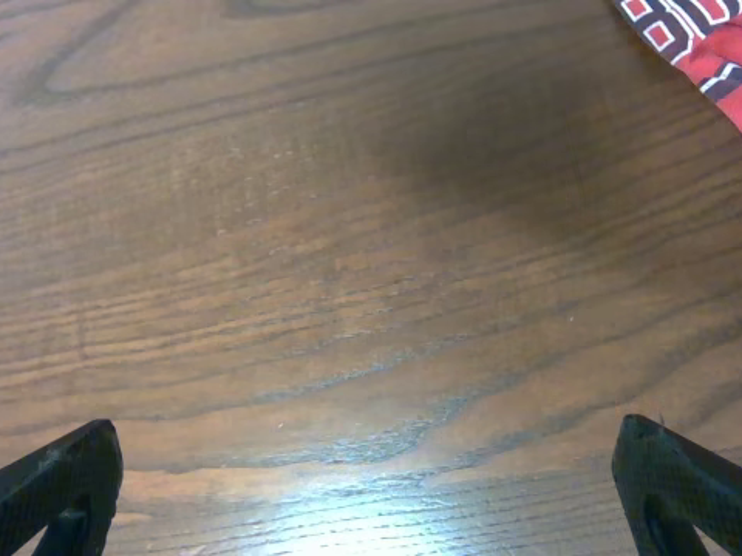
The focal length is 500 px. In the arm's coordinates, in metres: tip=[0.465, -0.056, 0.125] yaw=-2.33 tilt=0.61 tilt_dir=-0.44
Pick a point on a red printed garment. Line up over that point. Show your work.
Red printed garment: at (727, 39)
Where the gripper would land: (428, 398)
Offset right in the image ≈ 0.122 m
Offset up in the image ≈ 0.143 m
Image right, in the arm's axes = (cos(yaw), sin(yaw)) = (cos(-2.33), sin(-2.33)) = (-0.688, -0.725)
Image up, in the arm's axes = (-sin(yaw), cos(yaw)) = (0.725, -0.688)
Move = offset right × image right + offset up × image up = 0.122 × (-0.688, -0.725) + 0.143 × (0.725, -0.688) = (0.020, -0.187) m
New position = tip + move = (0.465, -0.056) + (0.020, -0.187) = (0.485, -0.243) m
Length of the move = √(0.020² + (-0.187)²) = 0.188 m
Lined up to begin with (within 0.02 m)? 0.188 ≥ 0.02, so no
